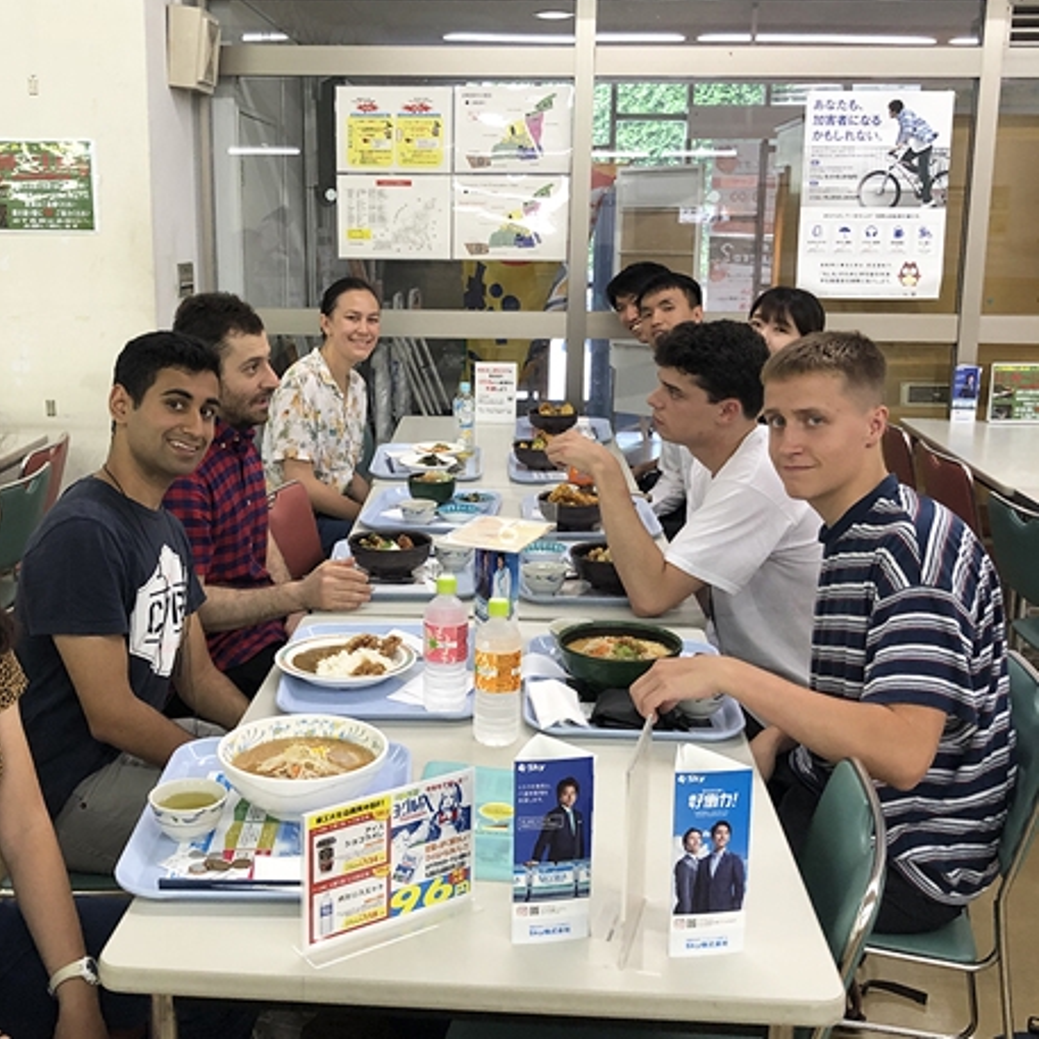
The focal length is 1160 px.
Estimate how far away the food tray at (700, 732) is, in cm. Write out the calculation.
Endpoints: (522, 704), (742, 712)
Physical span ≈ 31.6 cm
Span in the image = √((742 − 522)² + (712 − 704)²) = 220 px
Distance from the camera = focal length × physical span / span in the image = 1160 × 31.6 / 220 = 166.6 cm
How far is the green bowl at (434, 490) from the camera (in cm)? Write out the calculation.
Endpoints: (408, 488), (455, 488)
Physical span ≈ 11.8 cm
Span in the image = 455 − 408 = 47 px
Distance from the camera = focal length × physical span / span in the image = 1160 × 11.8 / 47 = 291.2 cm
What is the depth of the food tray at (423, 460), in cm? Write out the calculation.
Endpoints: (371, 461), (480, 460)
Physical span ≈ 33.1 cm
Span in the image = √((480 − 371)² + (461 − 460)²) = 109 px
Distance from the camera = focal length × physical span / span in the image = 1160 × 33.1 / 109 = 352.3 cm
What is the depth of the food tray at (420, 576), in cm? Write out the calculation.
Endpoints: (331, 559), (473, 567)
Physical span ≈ 28.6 cm
Span in the image = √((473 − 331)² + (567 − 559)²) = 142 px
Distance from the camera = focal length × physical span / span in the image = 1160 × 28.6 / 142 = 233.6 cm
